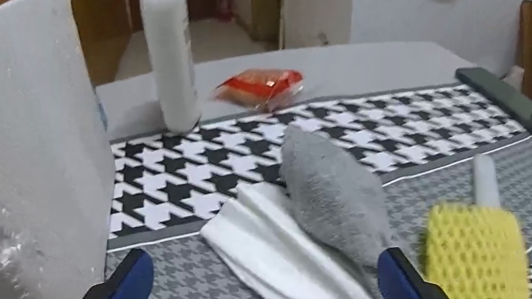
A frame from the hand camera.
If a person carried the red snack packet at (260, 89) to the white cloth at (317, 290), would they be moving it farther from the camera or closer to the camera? closer
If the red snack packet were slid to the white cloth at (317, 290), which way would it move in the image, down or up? down
